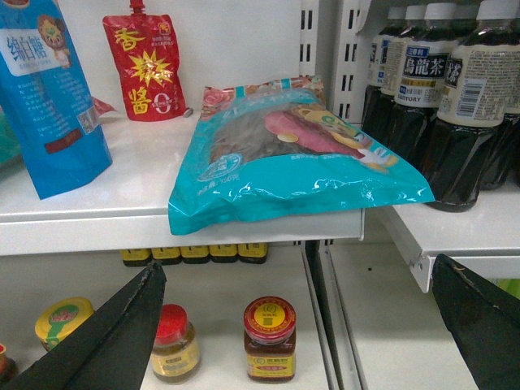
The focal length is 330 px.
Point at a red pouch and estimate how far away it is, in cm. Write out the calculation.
Position in the image: (141, 38)
Edges: (117, 68), (177, 52)
Size in the image = √((177 - 117)² + (68 - 52)²) = 62 px
Physical size ≈ 9.3 cm
Depth = focal length · physical size / size in the image = 330 · 9.3 / 62 = 49.5 cm
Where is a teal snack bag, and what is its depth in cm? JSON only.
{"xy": [45, 99], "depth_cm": 28.1}
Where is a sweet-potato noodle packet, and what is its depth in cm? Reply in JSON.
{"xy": [270, 154], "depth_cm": 28.1}
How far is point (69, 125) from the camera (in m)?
0.308
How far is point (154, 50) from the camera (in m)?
0.483
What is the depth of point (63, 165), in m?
0.304
